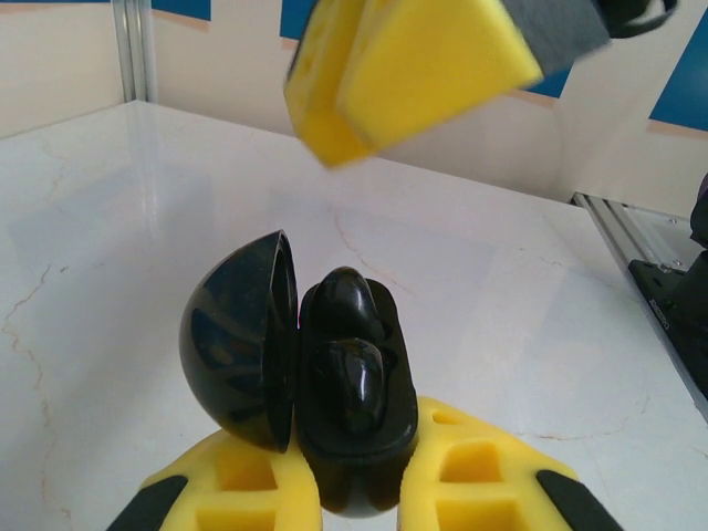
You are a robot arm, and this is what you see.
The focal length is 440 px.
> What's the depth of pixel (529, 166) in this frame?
approx. 66.9 cm
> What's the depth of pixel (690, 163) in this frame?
approx. 62.2 cm
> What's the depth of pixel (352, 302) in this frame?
approx. 9.0 cm
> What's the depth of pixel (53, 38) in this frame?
approx. 56.0 cm
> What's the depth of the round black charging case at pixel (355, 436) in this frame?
approx. 7.3 cm
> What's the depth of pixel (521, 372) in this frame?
approx. 31.5 cm
